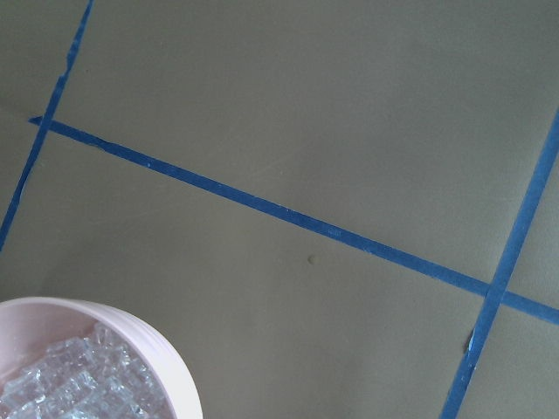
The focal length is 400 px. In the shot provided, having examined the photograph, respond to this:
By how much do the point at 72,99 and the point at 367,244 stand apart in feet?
0.951

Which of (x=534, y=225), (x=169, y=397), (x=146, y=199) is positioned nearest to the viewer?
(x=169, y=397)

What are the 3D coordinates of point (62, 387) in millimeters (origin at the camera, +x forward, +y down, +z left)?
(288, 128, 156)

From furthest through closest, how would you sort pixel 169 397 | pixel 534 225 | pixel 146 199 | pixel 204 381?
pixel 146 199, pixel 204 381, pixel 534 225, pixel 169 397

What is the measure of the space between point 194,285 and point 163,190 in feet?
0.274

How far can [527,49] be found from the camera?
0.295 metres

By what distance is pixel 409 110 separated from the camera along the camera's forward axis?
30.7 centimetres

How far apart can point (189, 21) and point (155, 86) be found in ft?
0.210

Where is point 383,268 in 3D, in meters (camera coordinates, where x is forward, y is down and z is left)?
(0.303, 0.045, -0.077)

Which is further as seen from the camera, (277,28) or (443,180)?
(277,28)

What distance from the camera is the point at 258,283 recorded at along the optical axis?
12.61 inches

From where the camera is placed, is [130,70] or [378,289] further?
[130,70]

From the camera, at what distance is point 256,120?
0.331m

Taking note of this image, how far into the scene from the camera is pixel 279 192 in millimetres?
322

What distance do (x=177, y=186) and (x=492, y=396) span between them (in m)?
0.285

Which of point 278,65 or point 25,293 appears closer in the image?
point 278,65

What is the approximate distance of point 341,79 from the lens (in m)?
0.319

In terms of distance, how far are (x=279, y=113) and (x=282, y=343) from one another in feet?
0.597

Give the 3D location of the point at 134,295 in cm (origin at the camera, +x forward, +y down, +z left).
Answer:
(34.0, 7.4, 12.3)

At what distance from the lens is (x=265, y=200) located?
32.4 centimetres

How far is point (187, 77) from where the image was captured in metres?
0.345

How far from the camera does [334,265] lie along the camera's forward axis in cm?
31.0

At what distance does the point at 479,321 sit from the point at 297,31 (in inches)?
10.32
